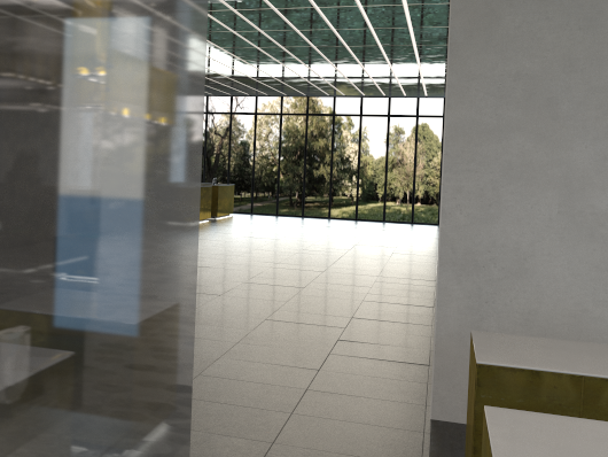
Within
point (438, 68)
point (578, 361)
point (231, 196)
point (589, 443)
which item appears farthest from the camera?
point (231, 196)

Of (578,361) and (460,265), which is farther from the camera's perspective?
(460,265)

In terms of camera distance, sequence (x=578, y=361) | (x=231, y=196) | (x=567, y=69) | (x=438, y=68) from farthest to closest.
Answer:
(x=231, y=196)
(x=438, y=68)
(x=567, y=69)
(x=578, y=361)

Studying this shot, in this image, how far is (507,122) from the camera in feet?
35.1

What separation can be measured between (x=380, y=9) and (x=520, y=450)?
715 inches

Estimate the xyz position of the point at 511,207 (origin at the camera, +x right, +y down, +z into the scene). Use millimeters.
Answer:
(1869, -224, 10750)

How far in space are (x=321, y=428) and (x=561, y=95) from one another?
3.90 meters

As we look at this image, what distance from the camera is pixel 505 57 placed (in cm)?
1068

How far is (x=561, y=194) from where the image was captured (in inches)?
421

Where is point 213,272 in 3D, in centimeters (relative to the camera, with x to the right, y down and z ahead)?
(-200, 101, 2295)

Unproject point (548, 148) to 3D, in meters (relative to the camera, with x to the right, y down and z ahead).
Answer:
(2.19, -0.78, 10.68)

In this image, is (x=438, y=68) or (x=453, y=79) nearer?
(x=453, y=79)

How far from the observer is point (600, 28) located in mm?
10566

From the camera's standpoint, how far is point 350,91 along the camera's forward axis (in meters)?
46.6

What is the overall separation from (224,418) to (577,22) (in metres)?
5.02

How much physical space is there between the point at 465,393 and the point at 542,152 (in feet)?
8.09

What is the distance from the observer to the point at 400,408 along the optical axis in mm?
11281

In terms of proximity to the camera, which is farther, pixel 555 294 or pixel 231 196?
pixel 231 196

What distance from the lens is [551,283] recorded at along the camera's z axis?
10.7 m

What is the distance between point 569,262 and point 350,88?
35078mm

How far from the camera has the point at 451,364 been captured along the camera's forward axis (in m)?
10.9

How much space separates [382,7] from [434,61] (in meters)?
11.4

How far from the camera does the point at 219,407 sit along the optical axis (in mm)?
10393
